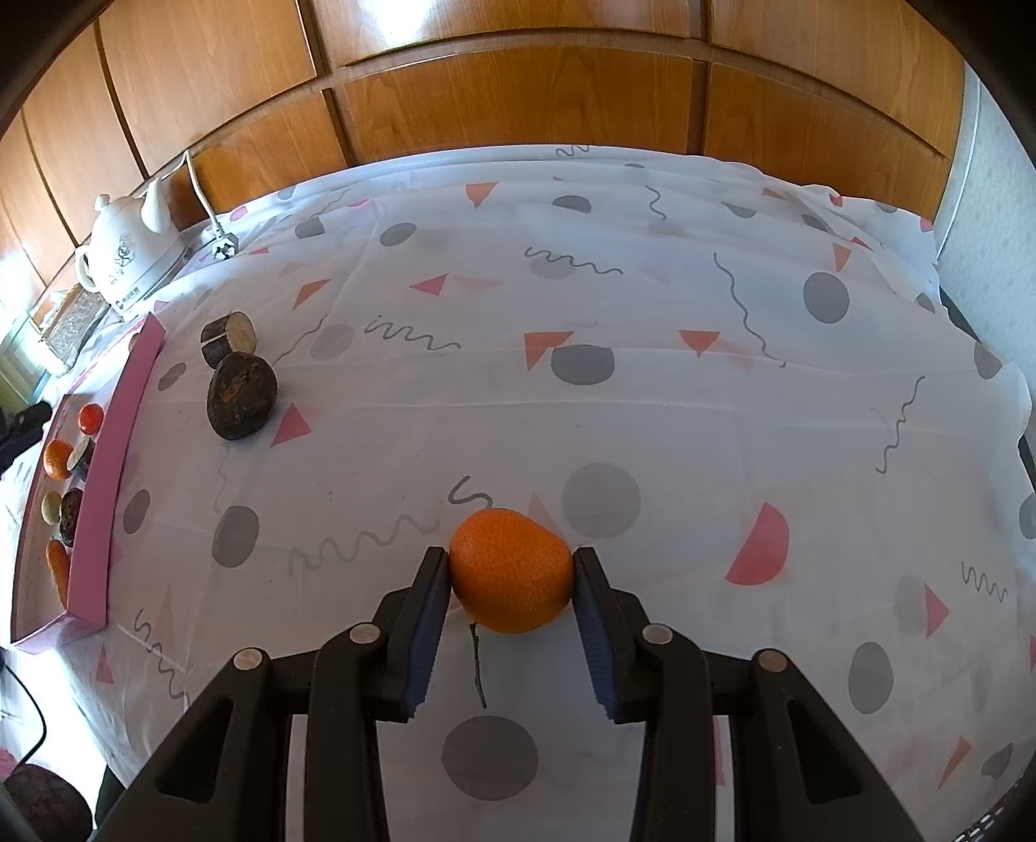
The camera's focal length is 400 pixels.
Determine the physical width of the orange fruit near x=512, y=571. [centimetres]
roughly 3.9 centimetres

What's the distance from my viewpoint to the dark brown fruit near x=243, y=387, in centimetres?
roughly 17.7 centimetres

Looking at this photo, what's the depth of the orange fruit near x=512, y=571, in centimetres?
roughly 10.6 centimetres

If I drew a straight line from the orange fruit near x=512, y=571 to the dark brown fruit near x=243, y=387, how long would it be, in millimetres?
roughly 173 millimetres

